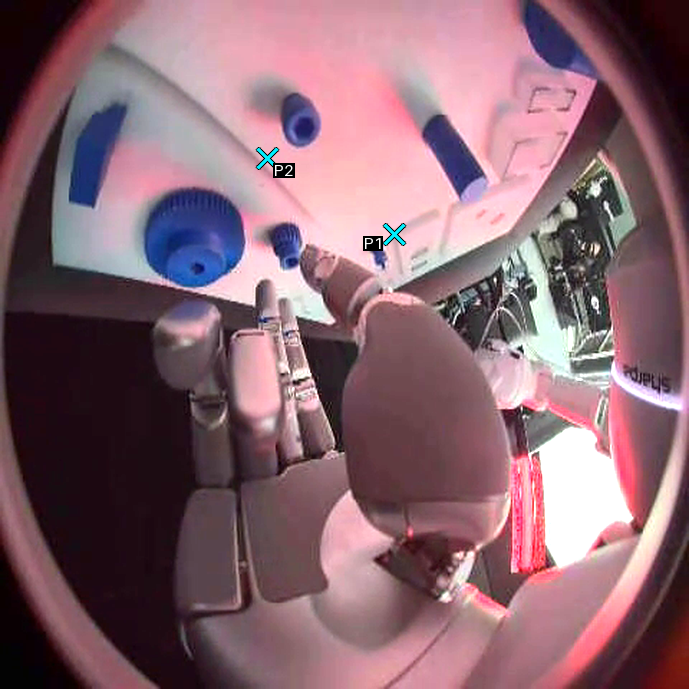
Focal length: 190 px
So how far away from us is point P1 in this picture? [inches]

7.2 inches.

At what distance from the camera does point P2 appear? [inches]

3.0 inches.

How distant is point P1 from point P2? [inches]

5.6 inches.

